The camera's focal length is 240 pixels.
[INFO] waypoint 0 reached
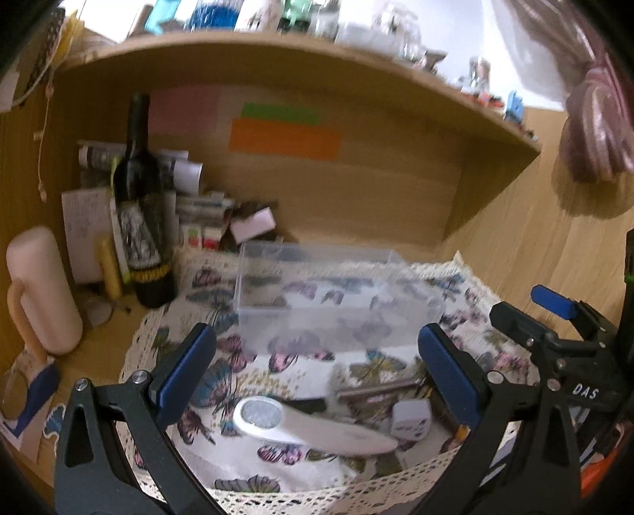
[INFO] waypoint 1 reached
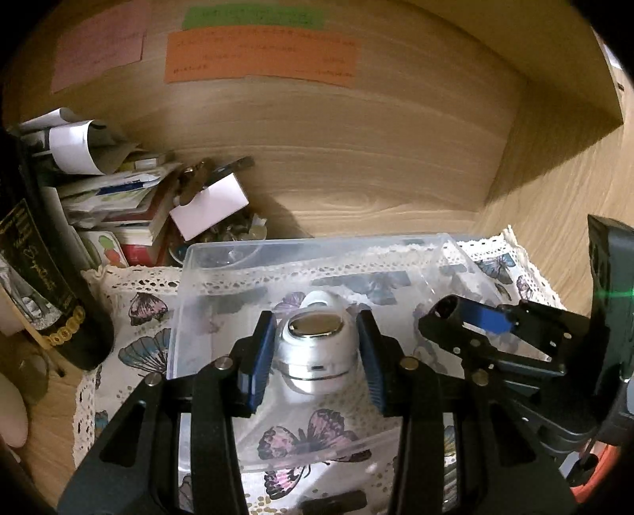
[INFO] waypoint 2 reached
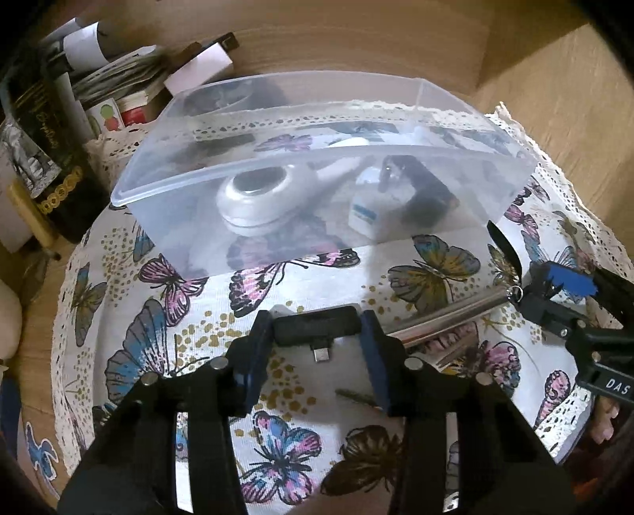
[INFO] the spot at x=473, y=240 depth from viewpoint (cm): 16.3
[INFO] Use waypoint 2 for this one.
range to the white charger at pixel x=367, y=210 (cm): 12.4
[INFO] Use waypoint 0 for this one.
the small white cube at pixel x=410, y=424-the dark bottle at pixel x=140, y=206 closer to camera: small white cube
